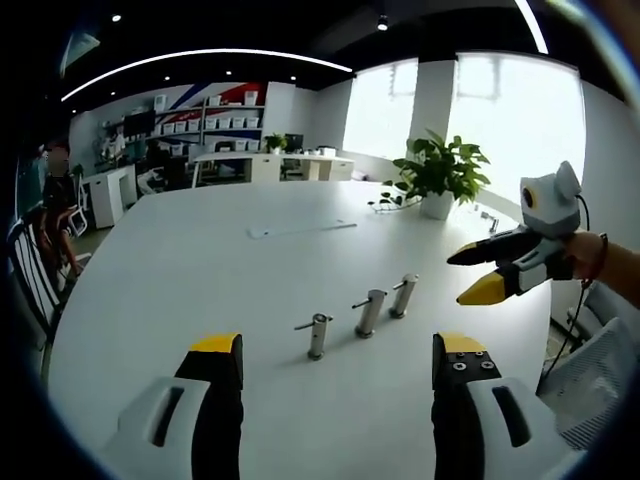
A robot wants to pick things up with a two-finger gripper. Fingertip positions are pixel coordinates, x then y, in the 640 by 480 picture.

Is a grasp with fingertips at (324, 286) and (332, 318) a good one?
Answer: No

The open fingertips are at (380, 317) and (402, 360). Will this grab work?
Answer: No

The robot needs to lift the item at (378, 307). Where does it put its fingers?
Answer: [[358, 297], [375, 331]]

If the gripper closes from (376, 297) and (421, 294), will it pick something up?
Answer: Yes

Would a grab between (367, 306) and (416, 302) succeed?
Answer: No

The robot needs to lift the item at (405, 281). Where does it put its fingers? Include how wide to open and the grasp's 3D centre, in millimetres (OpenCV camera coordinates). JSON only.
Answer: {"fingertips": [[393, 284], [412, 307]], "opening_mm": 52, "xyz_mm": [97, 72, 279]}

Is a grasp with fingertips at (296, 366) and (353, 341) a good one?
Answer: No

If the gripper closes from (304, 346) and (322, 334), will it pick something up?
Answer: No

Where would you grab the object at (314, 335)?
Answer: [[300, 323], [330, 355]]

